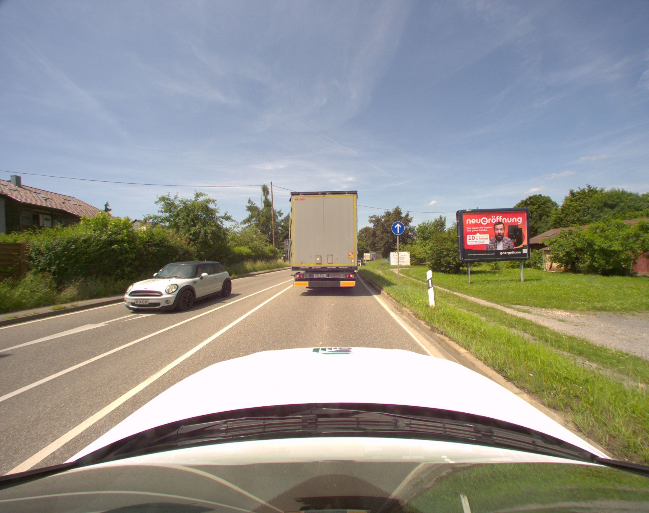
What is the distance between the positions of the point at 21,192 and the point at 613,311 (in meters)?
44.0

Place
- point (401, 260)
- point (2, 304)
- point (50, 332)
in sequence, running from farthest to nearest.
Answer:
point (401, 260), point (2, 304), point (50, 332)

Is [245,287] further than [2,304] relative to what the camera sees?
Yes

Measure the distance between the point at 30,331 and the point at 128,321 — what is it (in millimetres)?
1634

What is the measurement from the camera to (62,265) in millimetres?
8578

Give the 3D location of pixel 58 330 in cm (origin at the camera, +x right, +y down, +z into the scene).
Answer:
(-589, 161, 529)

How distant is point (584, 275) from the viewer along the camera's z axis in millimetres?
15041

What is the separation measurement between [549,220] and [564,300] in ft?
160

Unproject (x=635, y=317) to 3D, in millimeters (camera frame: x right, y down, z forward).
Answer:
(8673, 1745, 6871)

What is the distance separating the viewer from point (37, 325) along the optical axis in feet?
19.0

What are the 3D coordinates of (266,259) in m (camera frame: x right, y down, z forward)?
(-8.00, 0.53, 31.01)

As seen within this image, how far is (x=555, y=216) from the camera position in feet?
136

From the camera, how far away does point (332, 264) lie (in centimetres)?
925

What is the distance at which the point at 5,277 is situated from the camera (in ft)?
24.6

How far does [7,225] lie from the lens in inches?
859

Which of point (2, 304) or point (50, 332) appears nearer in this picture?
point (50, 332)

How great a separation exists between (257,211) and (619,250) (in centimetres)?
4154

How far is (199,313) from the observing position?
6.73 meters

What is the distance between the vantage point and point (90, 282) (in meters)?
9.60

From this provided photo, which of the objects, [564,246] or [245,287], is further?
[564,246]

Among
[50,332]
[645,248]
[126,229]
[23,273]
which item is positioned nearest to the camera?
[50,332]

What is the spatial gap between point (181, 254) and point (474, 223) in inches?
663

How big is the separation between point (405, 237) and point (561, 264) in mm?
19202
